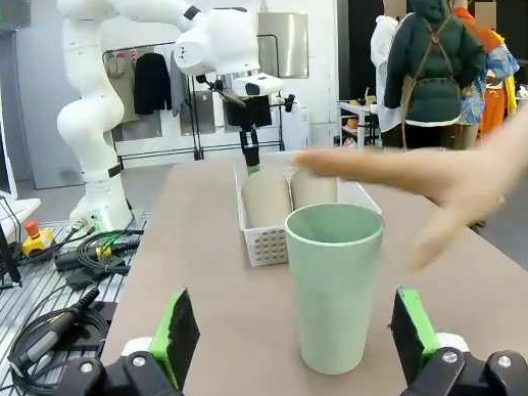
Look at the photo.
The side of the image the basket @ (265,242) must move toward to reach the mint green cup is the right.
With the basket @ (265,242) as reference, camera depth of the mint green cup: closer.
